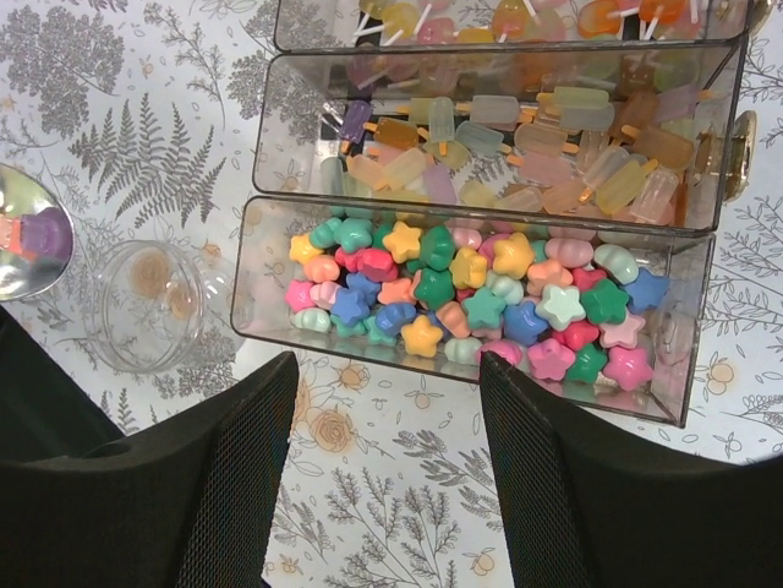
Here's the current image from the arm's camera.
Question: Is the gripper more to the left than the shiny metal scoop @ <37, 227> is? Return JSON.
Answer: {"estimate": false}

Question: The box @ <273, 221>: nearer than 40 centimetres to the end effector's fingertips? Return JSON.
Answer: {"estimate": true}

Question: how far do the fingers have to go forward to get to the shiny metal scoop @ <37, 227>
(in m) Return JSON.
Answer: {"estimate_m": 0.054}

